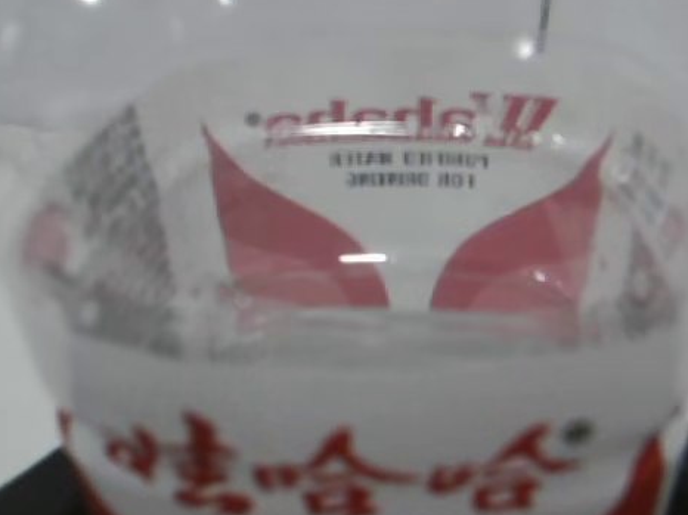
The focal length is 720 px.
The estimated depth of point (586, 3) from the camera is 0.30 metres.
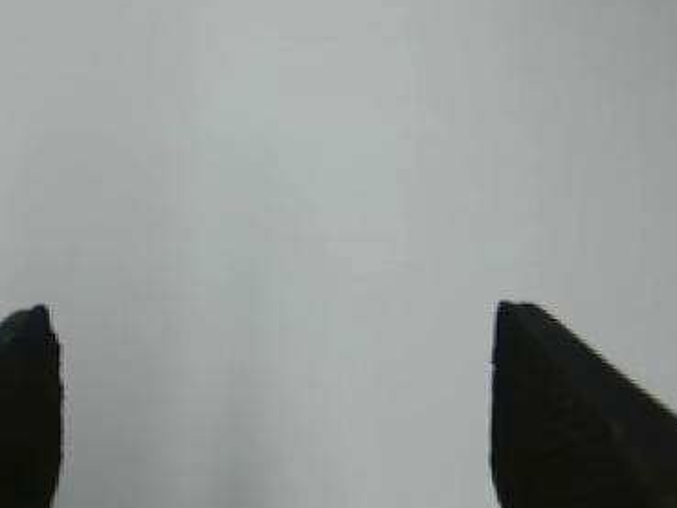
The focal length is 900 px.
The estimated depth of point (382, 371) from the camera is 0.36 metres.
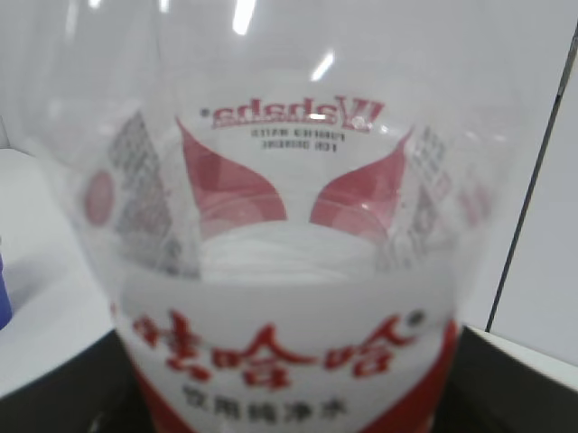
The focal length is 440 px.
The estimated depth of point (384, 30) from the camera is 0.34 metres.
